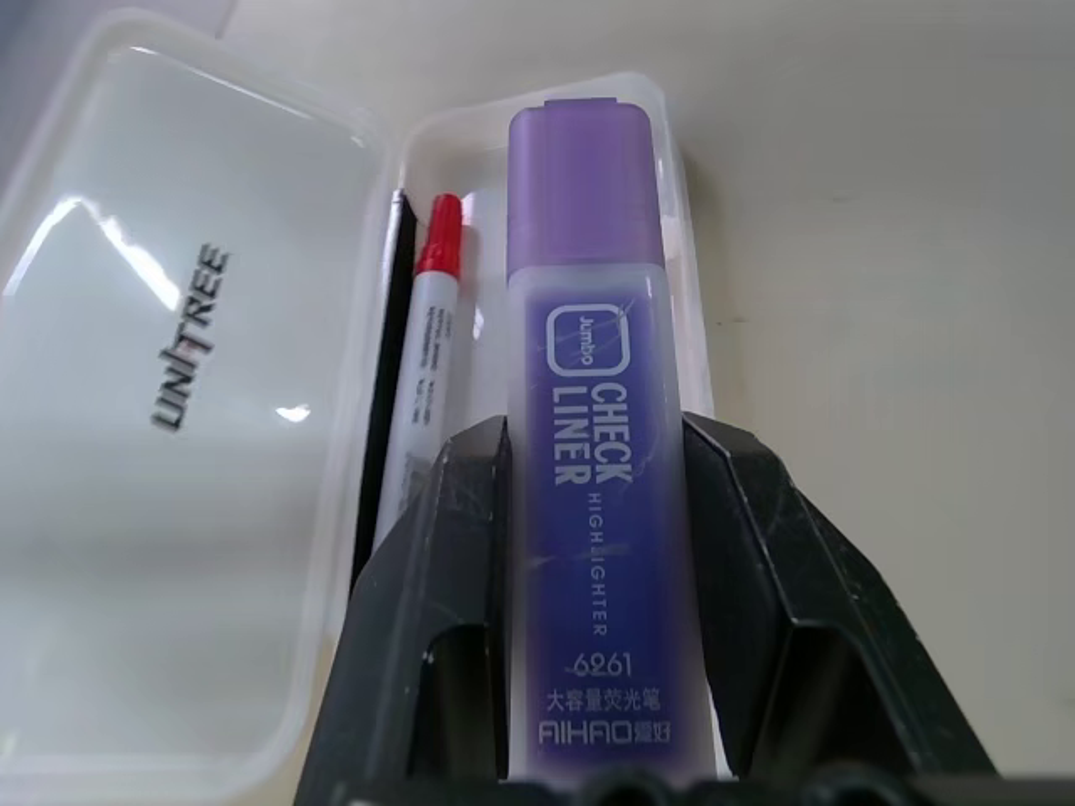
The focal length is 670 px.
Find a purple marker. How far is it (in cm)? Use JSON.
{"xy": [610, 689], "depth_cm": 7.5}
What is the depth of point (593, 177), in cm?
9.9
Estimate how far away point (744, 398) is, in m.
0.167
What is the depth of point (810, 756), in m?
0.062
